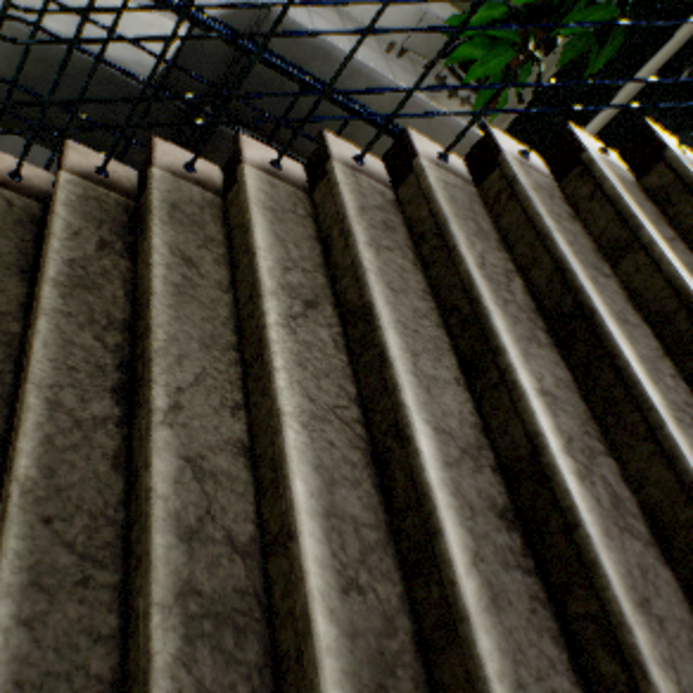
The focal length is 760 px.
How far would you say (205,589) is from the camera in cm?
170

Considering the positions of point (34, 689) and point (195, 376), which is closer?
point (34, 689)

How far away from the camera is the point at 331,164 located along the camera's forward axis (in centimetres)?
291

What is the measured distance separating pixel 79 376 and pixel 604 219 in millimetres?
1991

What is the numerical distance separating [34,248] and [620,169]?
7.67 ft

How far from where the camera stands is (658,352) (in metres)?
2.51

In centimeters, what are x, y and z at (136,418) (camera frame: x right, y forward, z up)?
(-61, 211, -21)

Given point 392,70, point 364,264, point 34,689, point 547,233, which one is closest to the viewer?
point 34,689

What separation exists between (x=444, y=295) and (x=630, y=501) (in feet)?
2.91

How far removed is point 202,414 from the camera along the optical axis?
6.82 feet

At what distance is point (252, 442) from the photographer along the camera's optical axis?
2124mm

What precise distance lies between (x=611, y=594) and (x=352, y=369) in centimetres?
97

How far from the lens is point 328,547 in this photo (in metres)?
1.78

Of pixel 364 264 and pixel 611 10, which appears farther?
pixel 611 10

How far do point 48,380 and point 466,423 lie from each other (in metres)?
1.18

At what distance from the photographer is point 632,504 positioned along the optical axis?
6.85ft

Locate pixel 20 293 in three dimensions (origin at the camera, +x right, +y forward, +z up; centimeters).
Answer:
(-110, 244, 18)

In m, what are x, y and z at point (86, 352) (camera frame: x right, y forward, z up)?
(-0.79, 2.20, -0.02)

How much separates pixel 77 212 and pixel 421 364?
1.33 meters

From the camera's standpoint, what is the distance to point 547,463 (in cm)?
199

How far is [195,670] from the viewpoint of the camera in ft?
5.09

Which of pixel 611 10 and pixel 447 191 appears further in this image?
pixel 611 10

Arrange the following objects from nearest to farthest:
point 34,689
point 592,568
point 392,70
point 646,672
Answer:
1. point 34,689
2. point 646,672
3. point 592,568
4. point 392,70
